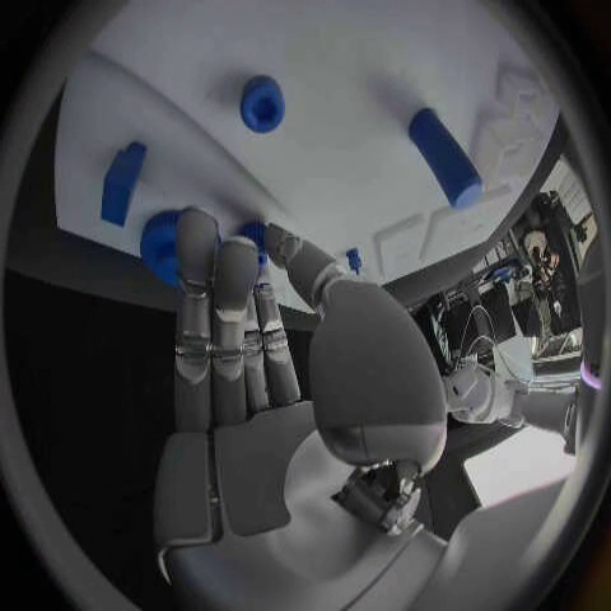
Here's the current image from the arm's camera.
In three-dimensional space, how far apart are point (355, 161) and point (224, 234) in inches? 4 inches.
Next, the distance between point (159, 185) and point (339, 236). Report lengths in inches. 5 inches.
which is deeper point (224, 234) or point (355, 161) Point (224, 234).
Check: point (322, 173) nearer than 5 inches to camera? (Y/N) Y.
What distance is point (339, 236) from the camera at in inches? 6 inches.
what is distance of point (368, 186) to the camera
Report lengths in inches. 4 inches.
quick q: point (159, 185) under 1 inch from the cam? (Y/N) N.
